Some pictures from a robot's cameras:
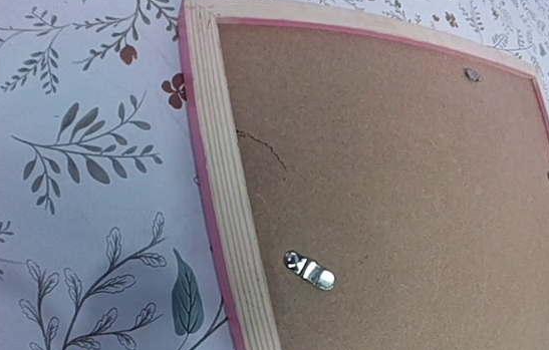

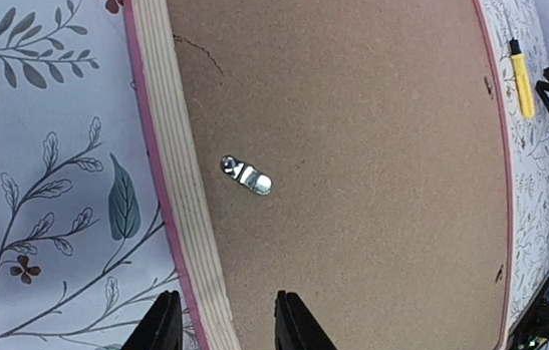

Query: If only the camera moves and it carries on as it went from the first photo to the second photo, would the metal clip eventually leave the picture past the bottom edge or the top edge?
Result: the top edge
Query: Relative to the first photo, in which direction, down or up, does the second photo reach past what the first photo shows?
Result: down
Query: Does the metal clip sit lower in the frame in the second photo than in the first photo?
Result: no
